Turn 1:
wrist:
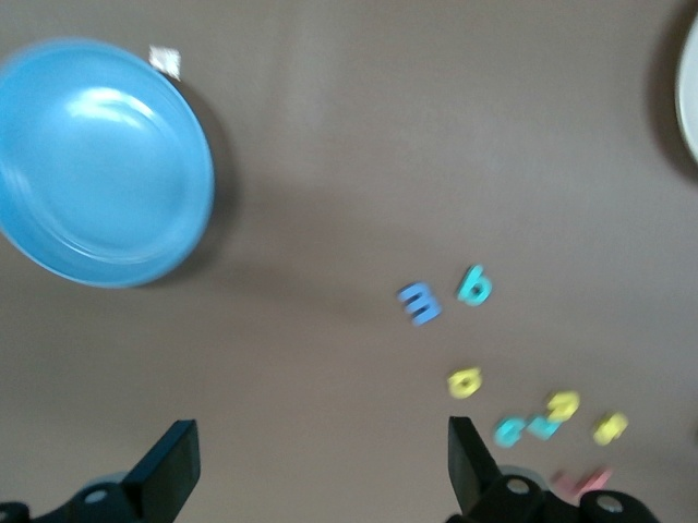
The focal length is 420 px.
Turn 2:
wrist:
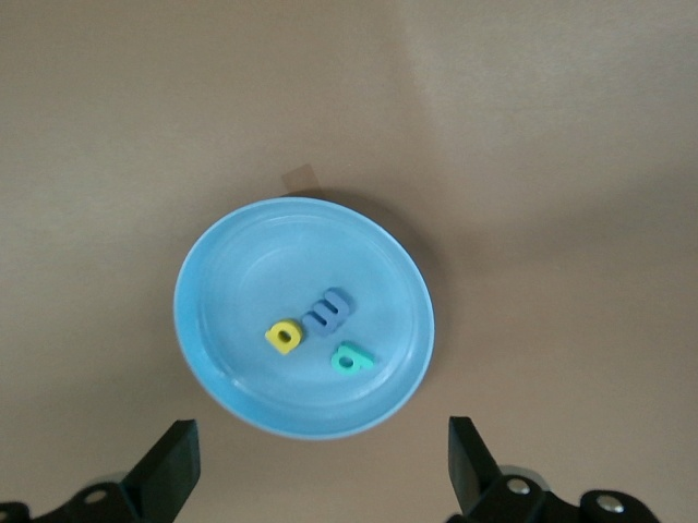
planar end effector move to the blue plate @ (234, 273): 8.0 cm left, 4.3 cm up
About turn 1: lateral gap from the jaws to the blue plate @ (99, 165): 21.1 cm left
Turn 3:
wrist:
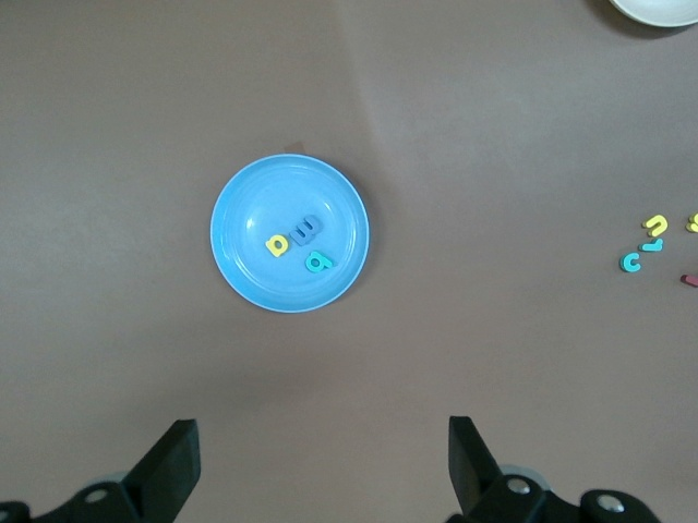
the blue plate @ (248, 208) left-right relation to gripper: Left
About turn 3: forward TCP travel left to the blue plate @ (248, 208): 38.4 cm
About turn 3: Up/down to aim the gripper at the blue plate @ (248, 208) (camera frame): Up
